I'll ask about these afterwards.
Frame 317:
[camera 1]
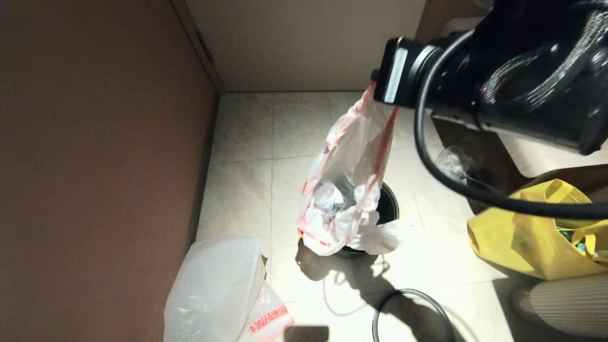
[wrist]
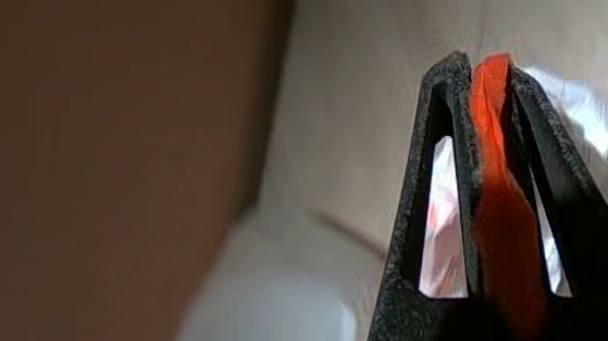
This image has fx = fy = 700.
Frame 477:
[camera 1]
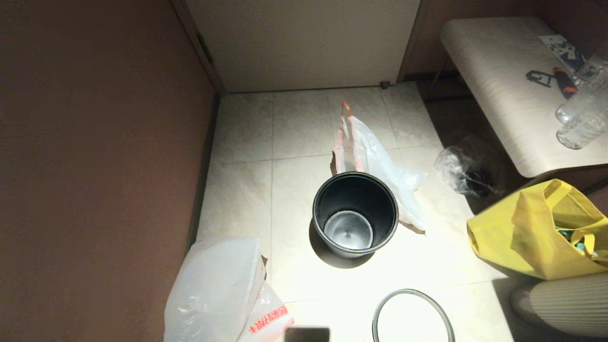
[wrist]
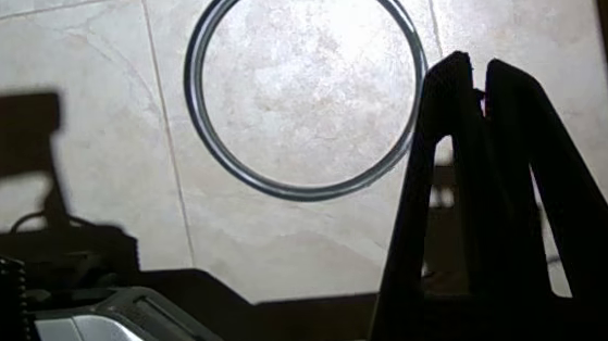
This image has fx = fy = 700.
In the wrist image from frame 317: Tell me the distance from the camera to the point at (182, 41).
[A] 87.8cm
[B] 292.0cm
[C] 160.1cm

[A] 87.8cm

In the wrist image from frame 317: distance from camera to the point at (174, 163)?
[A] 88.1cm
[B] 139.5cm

[A] 88.1cm

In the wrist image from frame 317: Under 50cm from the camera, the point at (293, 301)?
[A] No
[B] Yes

[A] No

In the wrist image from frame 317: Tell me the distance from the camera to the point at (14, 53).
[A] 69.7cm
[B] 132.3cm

[A] 69.7cm

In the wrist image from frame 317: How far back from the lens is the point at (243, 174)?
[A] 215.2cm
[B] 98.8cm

[B] 98.8cm

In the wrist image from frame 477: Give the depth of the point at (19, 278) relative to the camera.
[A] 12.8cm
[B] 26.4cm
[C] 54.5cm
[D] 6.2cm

[C] 54.5cm

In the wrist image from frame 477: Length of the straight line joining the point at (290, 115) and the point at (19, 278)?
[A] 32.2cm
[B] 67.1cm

[A] 32.2cm

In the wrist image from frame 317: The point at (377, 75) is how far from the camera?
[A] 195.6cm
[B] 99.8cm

[B] 99.8cm

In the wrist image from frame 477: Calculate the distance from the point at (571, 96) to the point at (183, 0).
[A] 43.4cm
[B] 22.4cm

[A] 43.4cm

